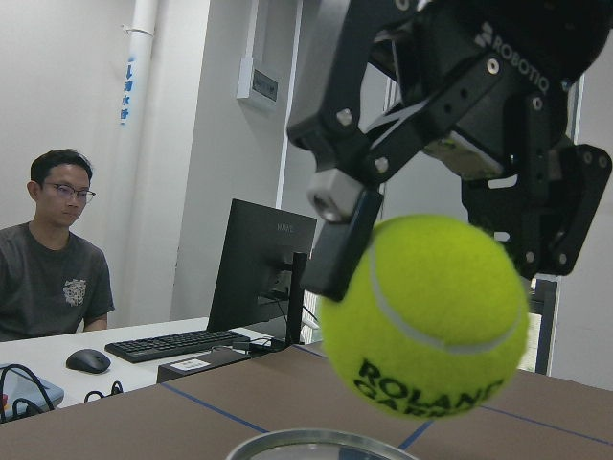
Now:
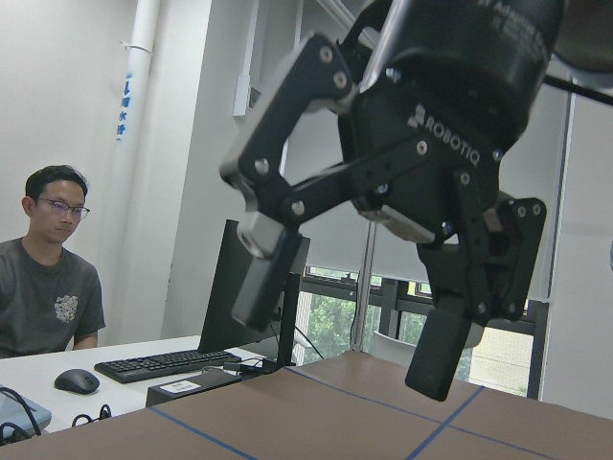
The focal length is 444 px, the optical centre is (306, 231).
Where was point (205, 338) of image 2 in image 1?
[213, 319]
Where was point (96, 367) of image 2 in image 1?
[106, 348]
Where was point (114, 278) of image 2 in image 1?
[121, 263]
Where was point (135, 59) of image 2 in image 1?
[137, 43]
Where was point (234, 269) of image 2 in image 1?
[241, 248]
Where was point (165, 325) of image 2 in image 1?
[173, 307]
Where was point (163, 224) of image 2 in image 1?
[169, 208]
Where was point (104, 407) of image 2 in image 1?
[116, 384]
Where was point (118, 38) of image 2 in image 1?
[119, 22]
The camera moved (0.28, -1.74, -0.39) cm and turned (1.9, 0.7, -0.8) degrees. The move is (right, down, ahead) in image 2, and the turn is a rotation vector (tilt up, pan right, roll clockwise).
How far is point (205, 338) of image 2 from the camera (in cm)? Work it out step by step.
Same point in image 1: (213, 319)
Lens distortion: small
With the camera's turn undone = (213, 319) rotated by (-1.9, -0.7, 0.8) degrees = (205, 333)
Parallax in y = 333 - 338 = -5 px, too small to triangulate
Estimated depth ≈ 100.8 cm
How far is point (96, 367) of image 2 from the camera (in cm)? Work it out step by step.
Same point in image 1: (106, 348)
Lens distortion: small
With the camera's turn undone = (106, 348) rotated by (-1.9, -0.7, 0.8) degrees = (96, 362)
Parallax in y = 362 - 367 = -5 px, too small to triangulate
Estimated depth ≈ 119.2 cm
